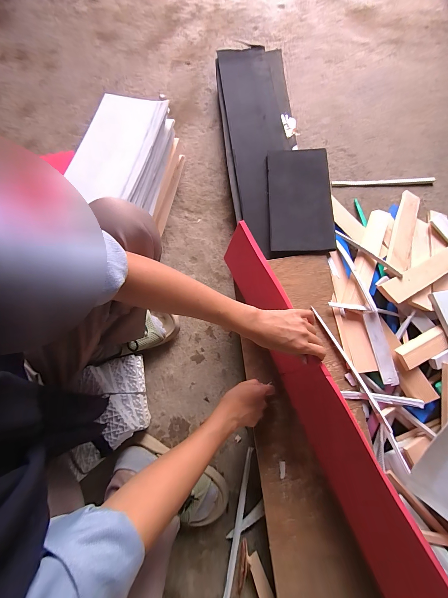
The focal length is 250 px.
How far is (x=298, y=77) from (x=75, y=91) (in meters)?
0.743

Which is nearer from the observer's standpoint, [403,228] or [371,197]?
[403,228]

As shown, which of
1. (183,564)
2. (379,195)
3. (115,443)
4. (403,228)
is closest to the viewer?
(115,443)

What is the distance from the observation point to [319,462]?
0.494 meters

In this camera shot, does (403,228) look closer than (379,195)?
Yes

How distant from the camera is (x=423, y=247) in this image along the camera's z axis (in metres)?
0.622

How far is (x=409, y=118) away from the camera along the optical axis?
73.9 cm

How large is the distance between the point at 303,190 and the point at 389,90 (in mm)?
545

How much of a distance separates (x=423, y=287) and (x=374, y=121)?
55.9 centimetres

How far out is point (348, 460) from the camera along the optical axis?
1.541 ft

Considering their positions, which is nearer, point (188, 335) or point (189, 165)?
point (188, 335)

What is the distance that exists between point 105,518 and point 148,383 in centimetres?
37.4

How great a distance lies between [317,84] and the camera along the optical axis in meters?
0.788

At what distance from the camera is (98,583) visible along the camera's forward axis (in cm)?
21.6

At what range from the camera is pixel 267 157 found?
647 mm

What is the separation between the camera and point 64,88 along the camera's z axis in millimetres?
829

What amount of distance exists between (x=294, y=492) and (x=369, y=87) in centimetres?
114.3

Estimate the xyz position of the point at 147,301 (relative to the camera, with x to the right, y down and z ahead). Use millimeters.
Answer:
(-98, 1, 328)

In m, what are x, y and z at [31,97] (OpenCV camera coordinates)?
(-0.635, -0.668, 0.821)

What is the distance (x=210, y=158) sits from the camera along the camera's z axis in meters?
0.733

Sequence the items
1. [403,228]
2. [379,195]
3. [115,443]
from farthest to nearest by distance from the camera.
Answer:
[379,195]
[403,228]
[115,443]

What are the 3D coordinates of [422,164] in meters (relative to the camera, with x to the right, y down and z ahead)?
(0.581, -0.396, 0.707)

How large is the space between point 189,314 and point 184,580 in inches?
22.54
